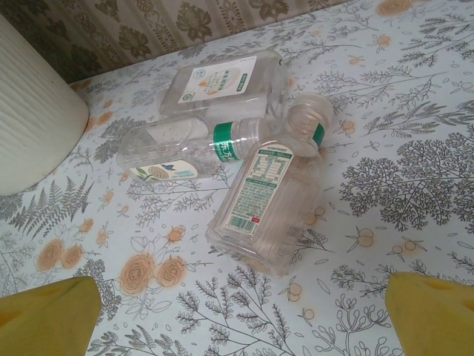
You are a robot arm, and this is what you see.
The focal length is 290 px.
> If pixel rows were numbered from the bottom of the photo upward, which of the squarish bottle located at 257,225 or the white label located at 272,159 would sit on a higher-numbered row?
the white label
> If I drag the white label located at 272,159 straight away from the printed label located at 176,170, which way does it move in the image, left or right?
right
> Should I advise someone starting from the white label located at 272,159 to search to the right in the image for the printed label located at 176,170?
no
